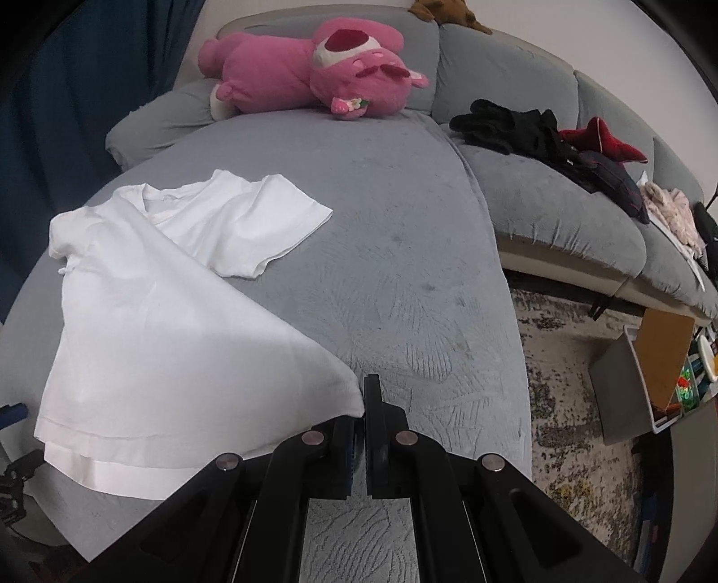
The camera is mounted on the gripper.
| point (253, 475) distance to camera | 6.2 cm |
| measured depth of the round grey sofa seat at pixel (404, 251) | 23.9 cm |
